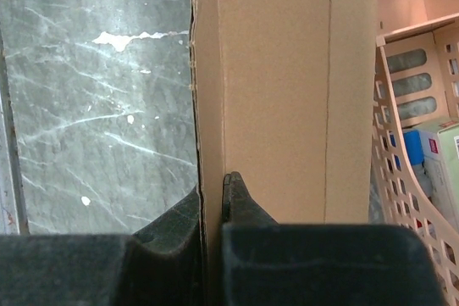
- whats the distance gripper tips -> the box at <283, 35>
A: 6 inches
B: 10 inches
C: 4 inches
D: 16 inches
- C
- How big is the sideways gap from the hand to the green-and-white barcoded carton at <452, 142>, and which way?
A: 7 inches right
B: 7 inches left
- A
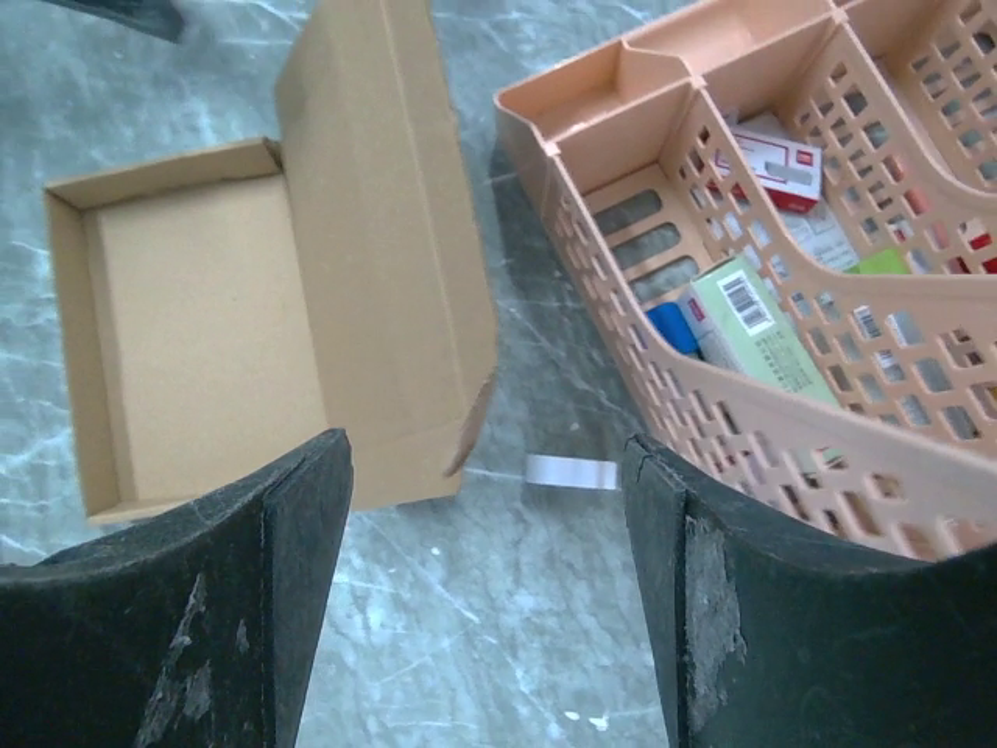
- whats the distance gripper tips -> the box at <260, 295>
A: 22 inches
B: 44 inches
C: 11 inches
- C
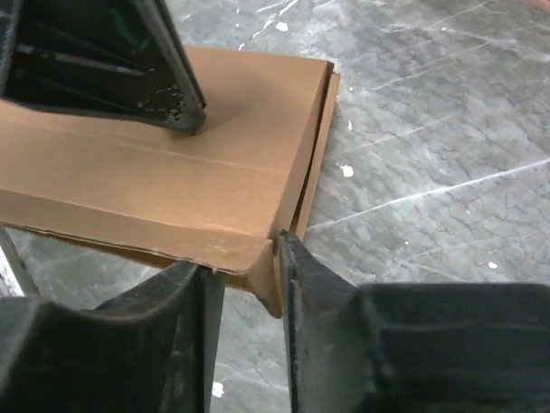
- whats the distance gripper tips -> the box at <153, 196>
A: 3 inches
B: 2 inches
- B
